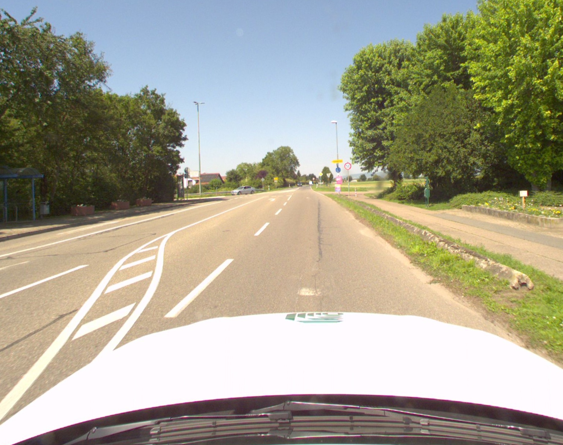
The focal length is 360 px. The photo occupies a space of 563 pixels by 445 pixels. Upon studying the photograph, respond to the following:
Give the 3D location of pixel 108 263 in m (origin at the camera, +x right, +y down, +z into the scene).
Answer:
(-3.43, 0.76, 7.62)

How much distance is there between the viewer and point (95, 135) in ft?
83.4

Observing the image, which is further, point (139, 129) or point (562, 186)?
point (139, 129)

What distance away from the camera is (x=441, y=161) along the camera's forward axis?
774 inches

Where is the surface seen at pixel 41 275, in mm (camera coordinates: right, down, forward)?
(-4274, 900, 6956)

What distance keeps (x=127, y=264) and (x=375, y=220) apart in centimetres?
756

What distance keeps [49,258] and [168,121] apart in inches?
1041

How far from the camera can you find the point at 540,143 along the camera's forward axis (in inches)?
657

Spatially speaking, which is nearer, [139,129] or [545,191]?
[545,191]

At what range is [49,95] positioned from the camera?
59.4 ft

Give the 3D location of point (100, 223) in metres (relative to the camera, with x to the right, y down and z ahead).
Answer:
(-8.63, -0.04, 18.08)

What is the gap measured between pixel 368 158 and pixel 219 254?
1044 inches

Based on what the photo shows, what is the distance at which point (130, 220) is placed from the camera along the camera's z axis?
18408 mm

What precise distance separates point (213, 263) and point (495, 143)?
19289 millimetres

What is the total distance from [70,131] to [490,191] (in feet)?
82.4

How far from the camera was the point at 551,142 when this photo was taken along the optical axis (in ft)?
57.5

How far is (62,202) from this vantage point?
23756 millimetres

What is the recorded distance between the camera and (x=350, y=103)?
31423 millimetres

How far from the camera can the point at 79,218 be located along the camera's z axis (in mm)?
20739

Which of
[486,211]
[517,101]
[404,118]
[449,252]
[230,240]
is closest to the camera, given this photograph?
[449,252]

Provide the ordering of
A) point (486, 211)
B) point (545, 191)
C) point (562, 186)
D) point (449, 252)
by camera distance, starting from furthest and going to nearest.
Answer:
point (562, 186) → point (545, 191) → point (486, 211) → point (449, 252)

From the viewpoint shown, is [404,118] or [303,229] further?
[404,118]

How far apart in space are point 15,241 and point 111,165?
766 inches
